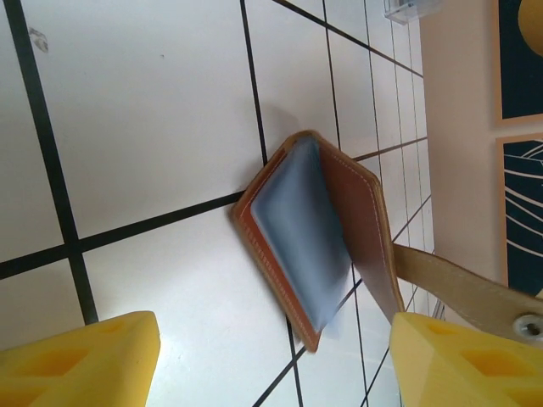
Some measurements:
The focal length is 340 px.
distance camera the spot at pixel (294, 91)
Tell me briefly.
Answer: 198 millimeters or so.
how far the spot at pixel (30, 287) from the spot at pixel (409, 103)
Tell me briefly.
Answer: They're about 482 millimeters apart.
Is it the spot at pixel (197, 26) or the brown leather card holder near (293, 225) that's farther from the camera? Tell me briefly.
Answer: The brown leather card holder near (293, 225) is farther.
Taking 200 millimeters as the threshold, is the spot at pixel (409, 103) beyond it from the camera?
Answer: yep
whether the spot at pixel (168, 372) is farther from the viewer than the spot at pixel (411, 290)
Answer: nope
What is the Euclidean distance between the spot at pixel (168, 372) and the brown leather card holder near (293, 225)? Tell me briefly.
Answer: Around 91 millimeters, point to point.
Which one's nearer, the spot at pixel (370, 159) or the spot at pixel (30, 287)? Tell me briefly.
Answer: The spot at pixel (30, 287) is closer to the camera.
